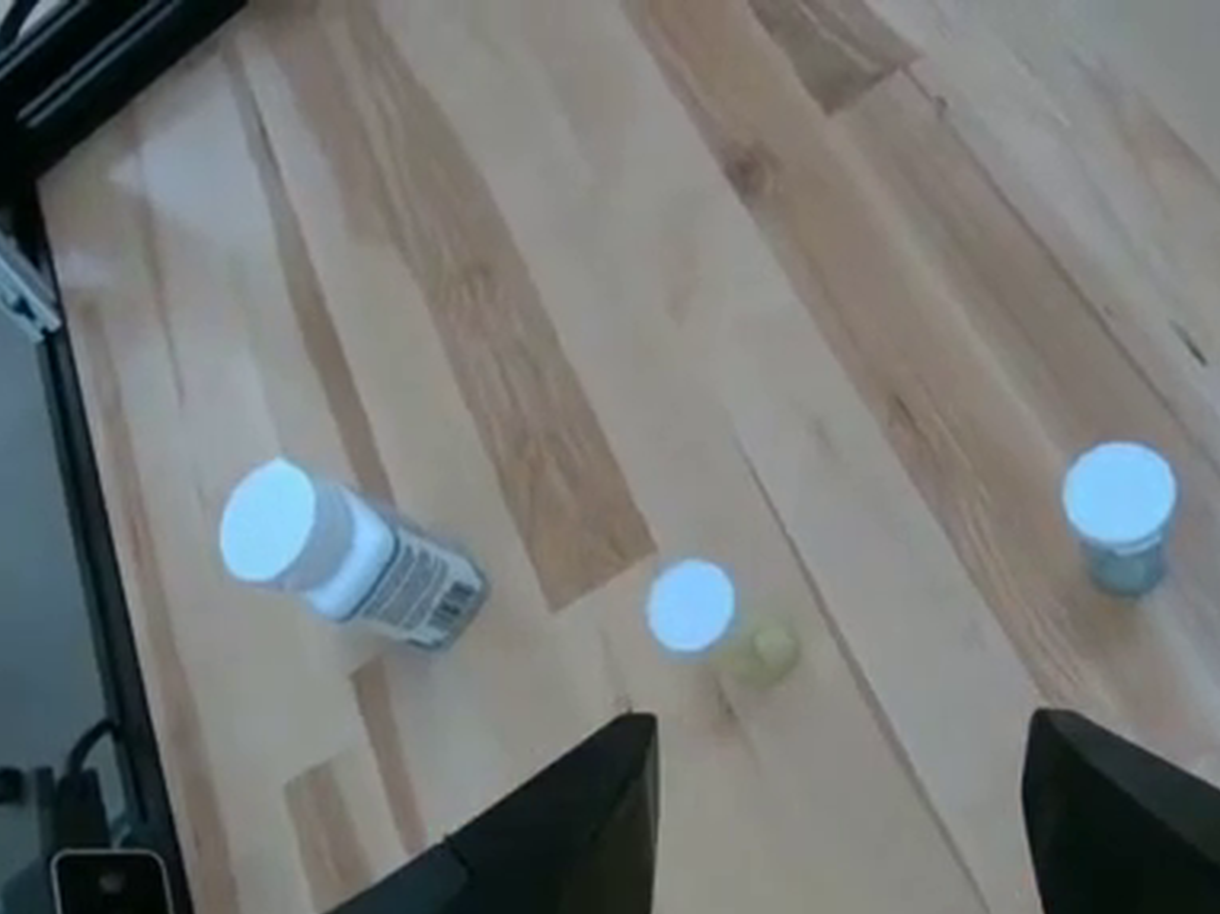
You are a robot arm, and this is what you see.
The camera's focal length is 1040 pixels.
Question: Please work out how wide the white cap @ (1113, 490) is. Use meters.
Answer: 0.03 m

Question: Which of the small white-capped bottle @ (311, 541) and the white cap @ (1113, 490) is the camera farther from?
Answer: The small white-capped bottle

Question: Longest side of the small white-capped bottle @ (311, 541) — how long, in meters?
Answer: 0.09 m

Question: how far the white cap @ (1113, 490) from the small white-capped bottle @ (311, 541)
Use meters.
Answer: 0.24 m

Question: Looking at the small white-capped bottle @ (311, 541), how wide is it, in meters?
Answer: 0.04 m

